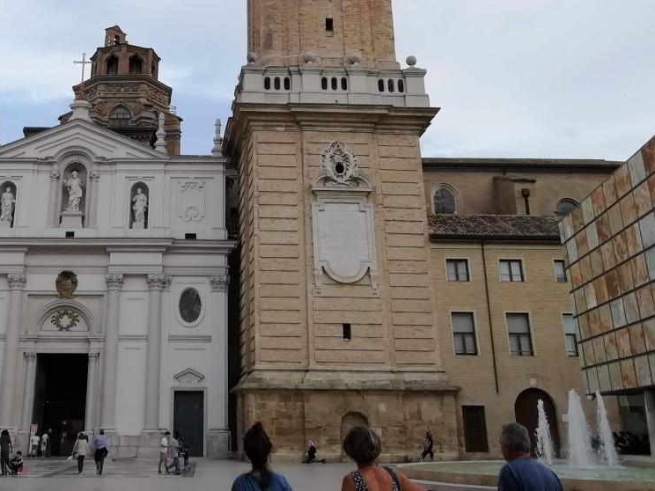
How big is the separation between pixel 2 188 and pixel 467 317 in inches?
816

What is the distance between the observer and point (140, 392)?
28760 millimetres

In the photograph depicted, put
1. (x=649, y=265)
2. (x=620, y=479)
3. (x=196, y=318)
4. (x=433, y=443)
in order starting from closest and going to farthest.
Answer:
1. (x=620, y=479)
2. (x=649, y=265)
3. (x=433, y=443)
4. (x=196, y=318)

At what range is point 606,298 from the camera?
2090 centimetres

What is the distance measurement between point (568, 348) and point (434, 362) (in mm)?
5895

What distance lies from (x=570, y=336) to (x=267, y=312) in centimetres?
1217

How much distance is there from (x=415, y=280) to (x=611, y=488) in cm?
1777

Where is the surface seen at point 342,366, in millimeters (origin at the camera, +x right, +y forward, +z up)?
(512, 26532, -4368)

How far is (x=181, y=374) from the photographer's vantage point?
2928 centimetres

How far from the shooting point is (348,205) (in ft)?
94.7

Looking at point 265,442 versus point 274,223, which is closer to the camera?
point 265,442

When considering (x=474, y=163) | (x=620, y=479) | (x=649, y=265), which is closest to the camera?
(x=620, y=479)

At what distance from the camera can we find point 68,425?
32294 mm

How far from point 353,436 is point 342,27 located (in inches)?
1145

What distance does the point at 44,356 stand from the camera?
30.7m

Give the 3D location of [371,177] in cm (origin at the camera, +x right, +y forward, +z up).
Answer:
(172, 2944, 273)

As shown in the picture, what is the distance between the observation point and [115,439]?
27.7m

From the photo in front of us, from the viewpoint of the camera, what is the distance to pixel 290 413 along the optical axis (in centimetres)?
2555

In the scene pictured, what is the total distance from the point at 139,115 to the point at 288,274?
25817 millimetres

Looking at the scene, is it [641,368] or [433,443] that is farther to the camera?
[433,443]

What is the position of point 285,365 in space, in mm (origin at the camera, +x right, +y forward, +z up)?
(-1518, 26410, -4336)

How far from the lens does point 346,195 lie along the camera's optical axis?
1139 inches

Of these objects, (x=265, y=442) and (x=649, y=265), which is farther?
(x=649, y=265)
